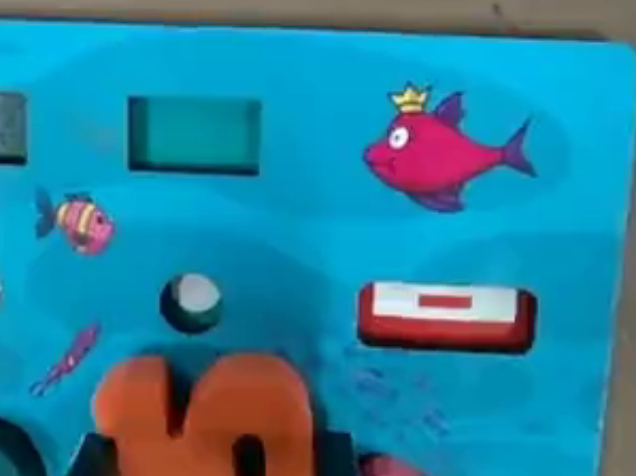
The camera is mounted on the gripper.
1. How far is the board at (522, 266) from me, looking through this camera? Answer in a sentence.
The board at (522, 266) sits 15.8 centimetres from the camera.
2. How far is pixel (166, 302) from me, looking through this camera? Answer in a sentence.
Pixel (166, 302) sits 16.2 centimetres from the camera.
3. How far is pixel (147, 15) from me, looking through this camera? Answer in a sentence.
Pixel (147, 15) sits 15.1 centimetres from the camera.
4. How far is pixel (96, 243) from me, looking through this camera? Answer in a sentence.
Pixel (96, 243) sits 15.8 centimetres from the camera.
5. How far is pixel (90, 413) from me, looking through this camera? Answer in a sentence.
Pixel (90, 413) sits 16.6 centimetres from the camera.
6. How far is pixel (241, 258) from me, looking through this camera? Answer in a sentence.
Pixel (241, 258) sits 15.8 centimetres from the camera.
